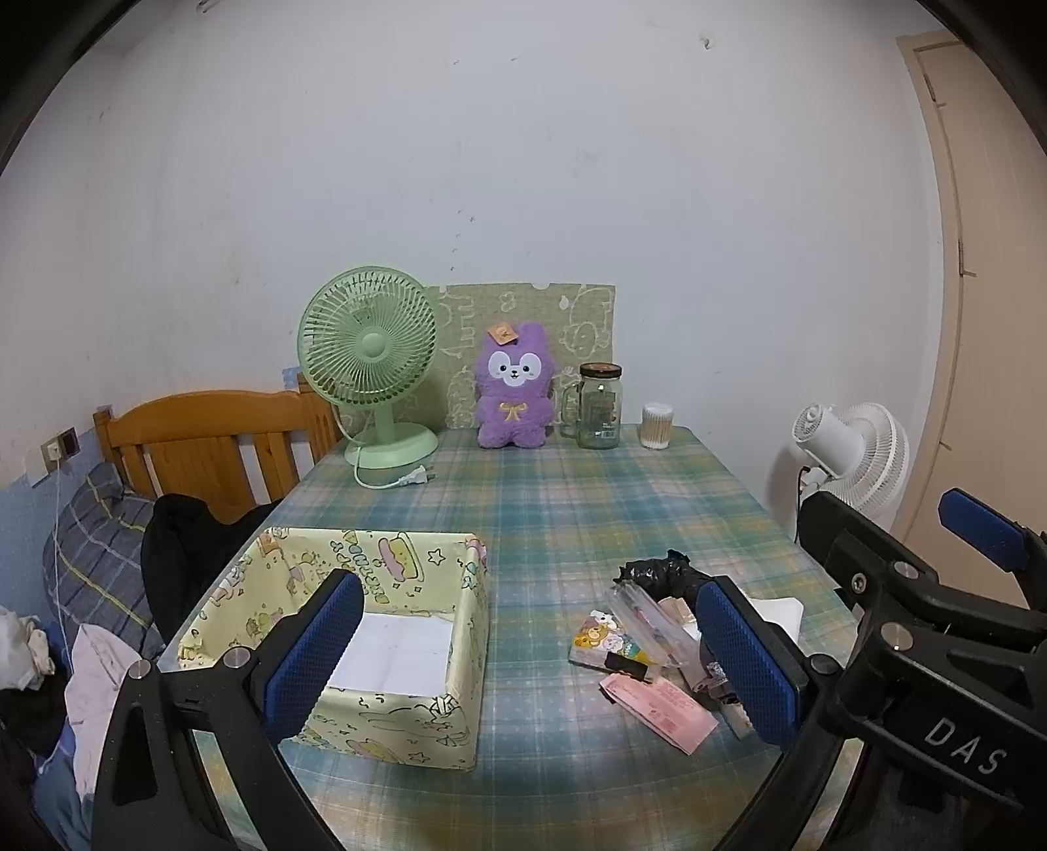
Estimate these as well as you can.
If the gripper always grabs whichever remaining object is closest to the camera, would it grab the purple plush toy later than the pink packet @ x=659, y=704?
yes
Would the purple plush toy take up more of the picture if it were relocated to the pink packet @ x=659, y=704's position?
yes
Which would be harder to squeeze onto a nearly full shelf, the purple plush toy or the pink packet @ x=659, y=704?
the purple plush toy
